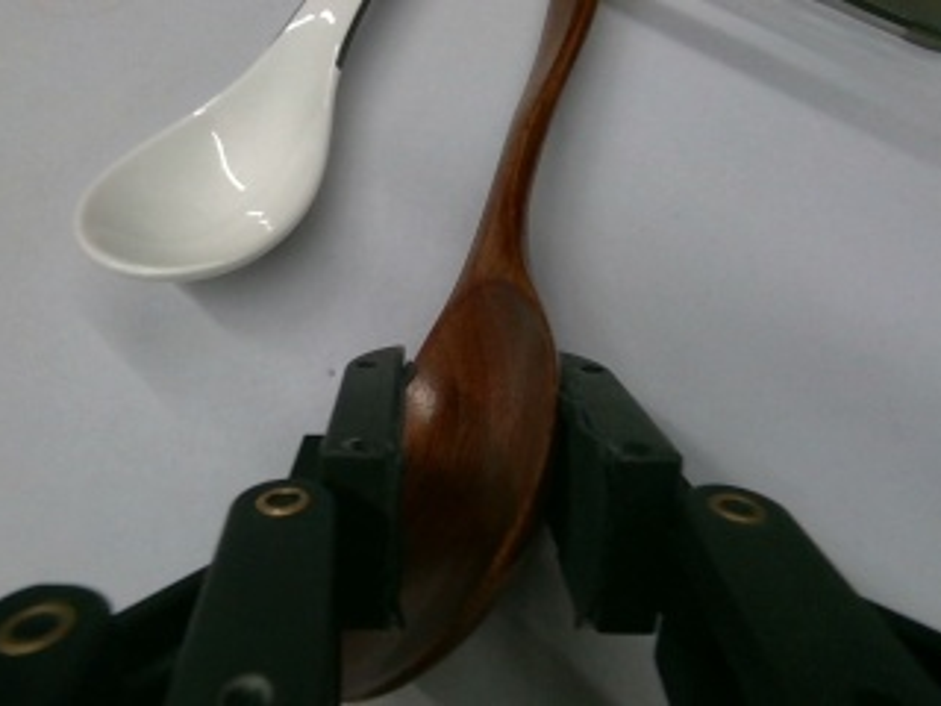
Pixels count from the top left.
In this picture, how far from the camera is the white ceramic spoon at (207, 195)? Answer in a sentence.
In this image, the depth of the white ceramic spoon at (207, 195) is roughly 12.8 cm.
